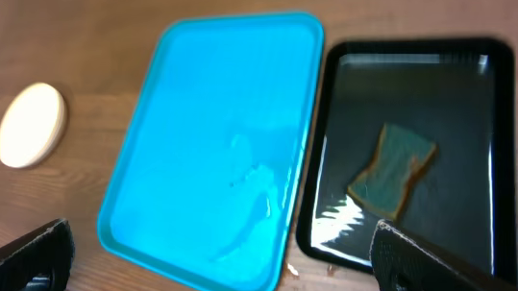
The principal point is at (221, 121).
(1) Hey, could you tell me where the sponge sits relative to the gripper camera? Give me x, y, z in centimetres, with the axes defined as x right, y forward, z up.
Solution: (18.0, 32.4, -6.2)
